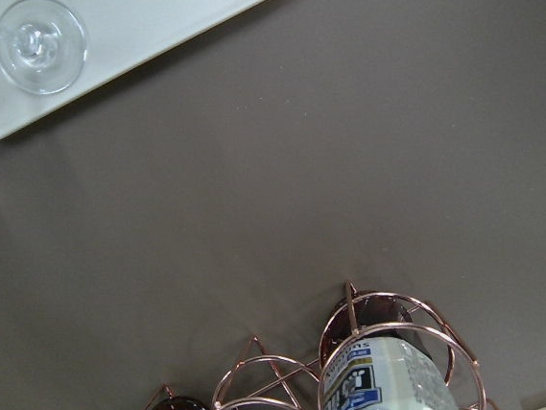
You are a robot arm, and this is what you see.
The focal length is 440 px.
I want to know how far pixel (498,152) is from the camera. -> 33 cm
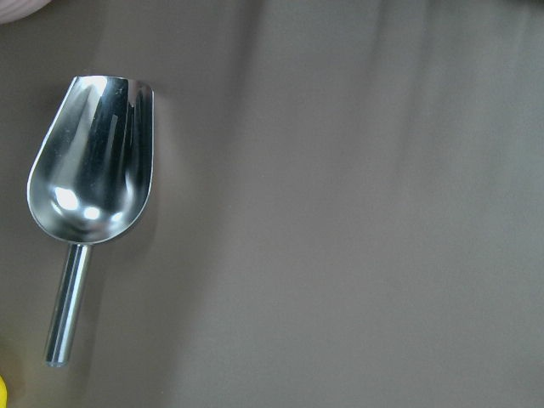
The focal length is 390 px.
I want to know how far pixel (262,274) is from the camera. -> 35 cm
